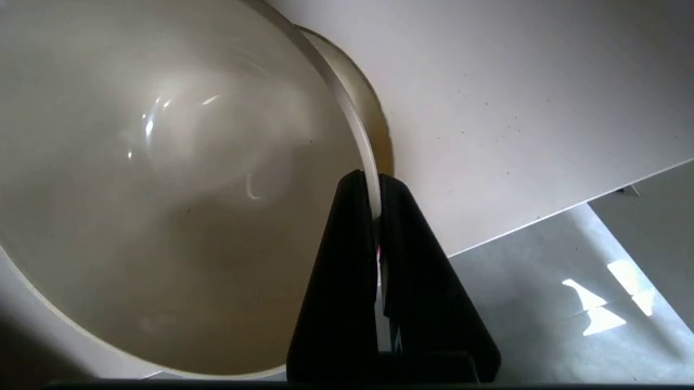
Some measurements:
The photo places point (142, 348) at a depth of 14.3 centimeters.
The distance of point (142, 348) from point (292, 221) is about 8.0 centimeters.
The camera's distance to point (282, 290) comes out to 15.9 centimeters.
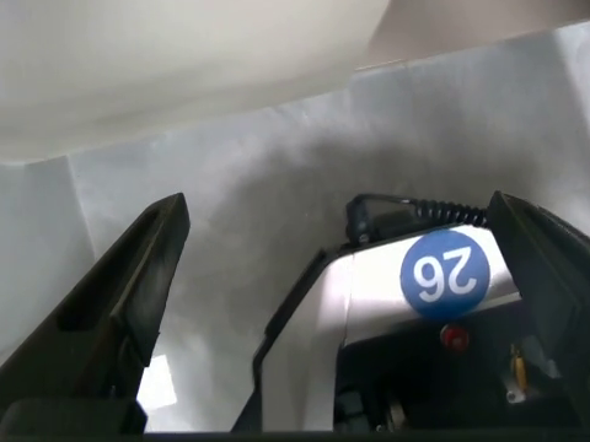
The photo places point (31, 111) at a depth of 31.3 centimeters.
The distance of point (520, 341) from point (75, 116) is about 50.3 centimeters.
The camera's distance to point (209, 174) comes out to 63.0 centimeters.
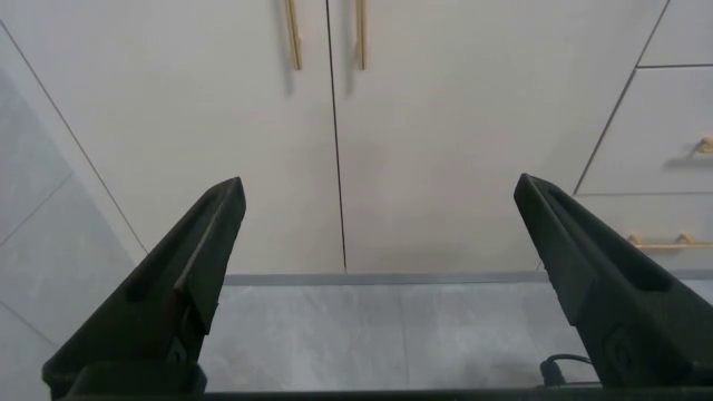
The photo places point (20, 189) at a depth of 49.7 centimeters.
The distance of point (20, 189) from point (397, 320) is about 68.9 centimeters.
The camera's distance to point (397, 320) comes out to 79.9 centimeters.
